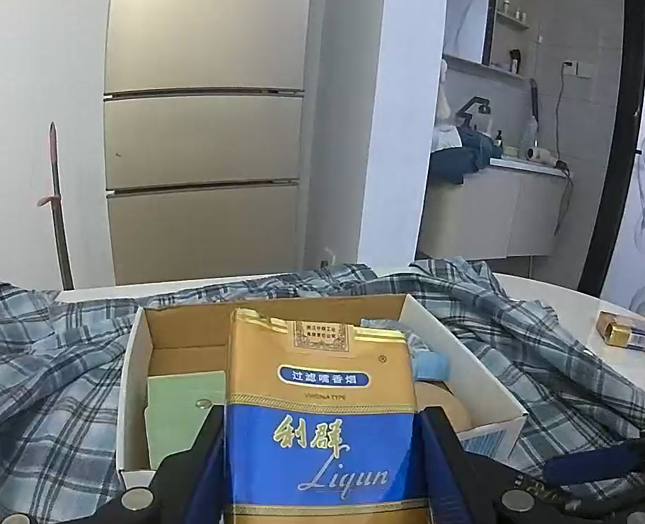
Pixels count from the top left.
The camera sees point (x=246, y=365) at a depth of 11 cm.
Point (x=101, y=360) appears at a camera distance of 32 cm.
Along the camera's viewing axis, point (x=496, y=117) is 200 cm out.
Out of point (x=469, y=357) and point (x=222, y=286), the one further from the camera is point (x=222, y=286).
The distance from the camera to point (x=642, y=133) is 153 cm.
The distance from the camera to point (x=42, y=252) is 142 cm.
Measured point to point, point (x=101, y=360) and point (x=222, y=286) are 17 cm apart.
